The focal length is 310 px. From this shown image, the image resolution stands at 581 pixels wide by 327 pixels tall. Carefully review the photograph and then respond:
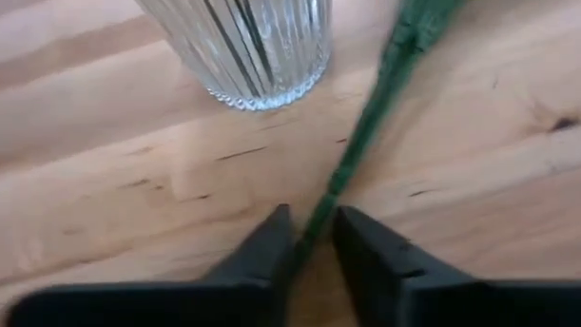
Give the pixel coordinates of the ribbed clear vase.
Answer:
(243,46)

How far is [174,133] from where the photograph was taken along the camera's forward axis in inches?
4.48

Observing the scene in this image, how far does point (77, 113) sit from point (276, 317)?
11.0 centimetres

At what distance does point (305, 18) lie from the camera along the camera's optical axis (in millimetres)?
85

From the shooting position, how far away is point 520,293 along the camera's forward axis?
3.5 centimetres

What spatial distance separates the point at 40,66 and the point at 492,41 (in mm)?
176

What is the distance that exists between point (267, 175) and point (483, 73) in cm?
8.3

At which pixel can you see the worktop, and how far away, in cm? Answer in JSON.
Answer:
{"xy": [95, 183], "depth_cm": 11.3}

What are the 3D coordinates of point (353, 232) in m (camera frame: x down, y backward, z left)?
(0.019, -0.086, -0.018)

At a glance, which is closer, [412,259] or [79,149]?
[412,259]

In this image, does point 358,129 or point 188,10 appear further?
point 358,129

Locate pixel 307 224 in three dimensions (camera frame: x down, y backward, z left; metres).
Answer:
(0.020, -0.102, -0.006)

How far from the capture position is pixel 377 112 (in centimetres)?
10.8

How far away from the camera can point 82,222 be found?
0.363ft

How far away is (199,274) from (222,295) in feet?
0.248

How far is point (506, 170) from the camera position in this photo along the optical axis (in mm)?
99

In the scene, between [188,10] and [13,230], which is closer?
[188,10]

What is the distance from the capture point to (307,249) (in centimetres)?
10.0

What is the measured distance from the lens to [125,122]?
4.59 inches
